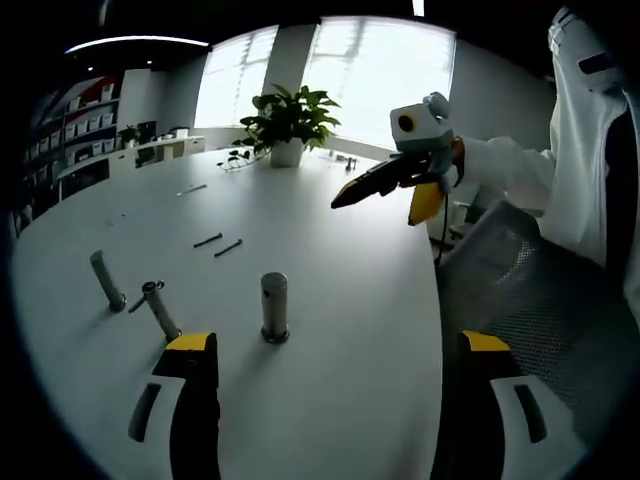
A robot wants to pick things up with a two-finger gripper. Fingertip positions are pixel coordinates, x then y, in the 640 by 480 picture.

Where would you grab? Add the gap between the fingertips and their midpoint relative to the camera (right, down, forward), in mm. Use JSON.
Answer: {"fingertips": [[241, 298], [309, 317]], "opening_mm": 59, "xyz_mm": [-48, 51, 158]}

